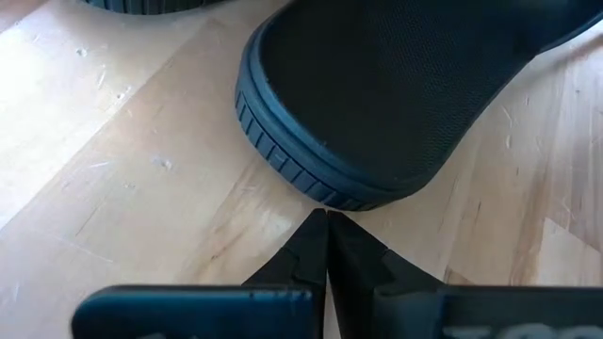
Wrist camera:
Which of these is closer to the viewer: pixel (121,236) or pixel (154,17)? Answer: Pixel (121,236)
How much distance separates the camera from pixel (441,160)? A rough figure will do. Answer: Approx. 10cm
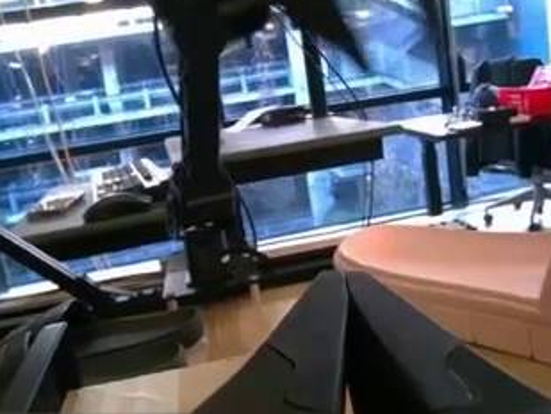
Which of these is closer to the viewer: pixel (312,343) or pixel (70,156)? Answer: Pixel (312,343)
How much distance separates the camera from pixel (498,215)? A rough figure will do. Answer: Approx. 371cm
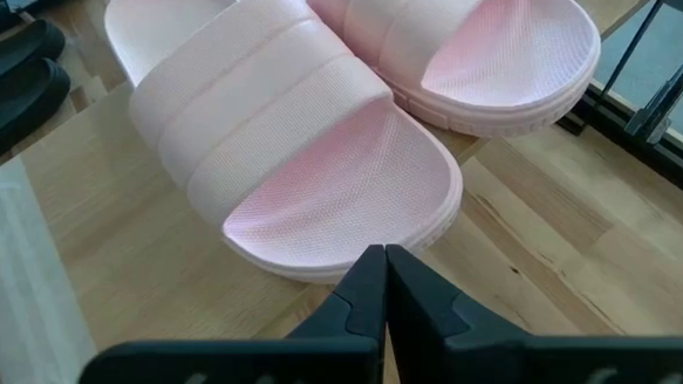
Which of these is closer to the viewer: pixel (463,313) or pixel (271,94)? Answer: Pixel (463,313)
How much distance separates the camera from pixel (373,197)? A rough figure will do. Answer: Approx. 15cm
